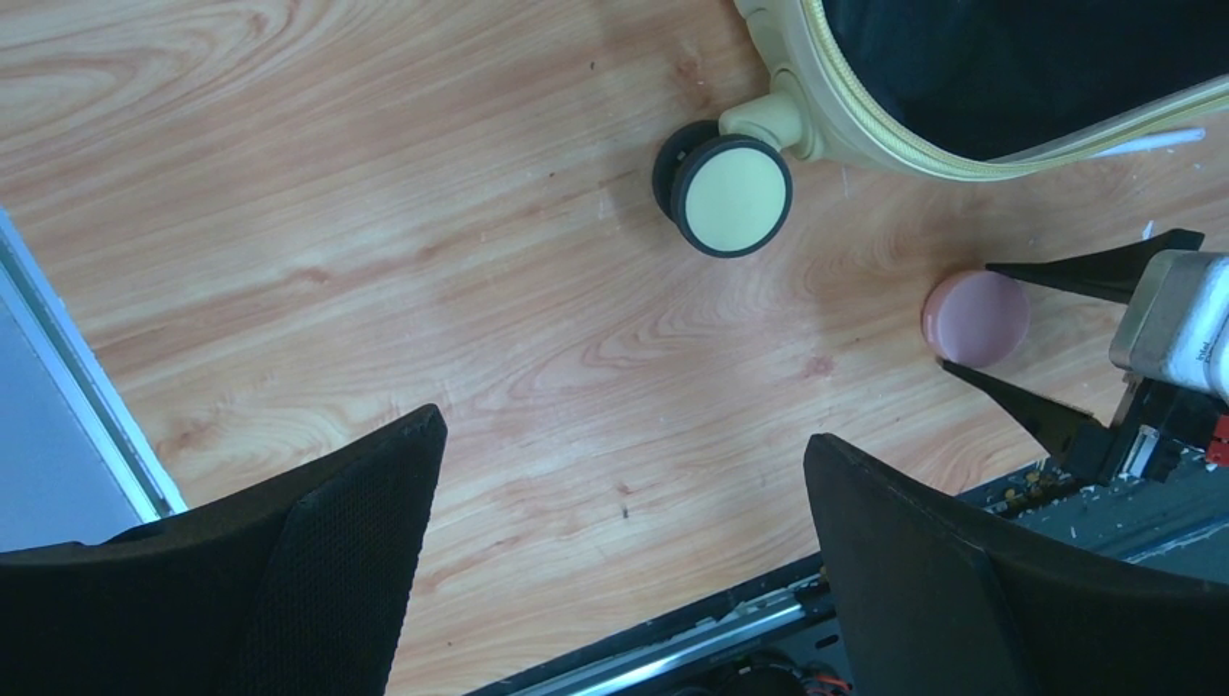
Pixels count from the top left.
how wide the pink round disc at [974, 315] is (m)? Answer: about 0.058 m
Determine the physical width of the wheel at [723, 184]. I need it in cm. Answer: about 6.9 cm
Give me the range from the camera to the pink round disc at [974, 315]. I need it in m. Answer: about 0.346 m
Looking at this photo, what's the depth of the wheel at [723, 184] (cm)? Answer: about 27.1 cm
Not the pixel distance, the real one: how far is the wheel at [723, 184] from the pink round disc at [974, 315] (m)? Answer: about 0.177 m
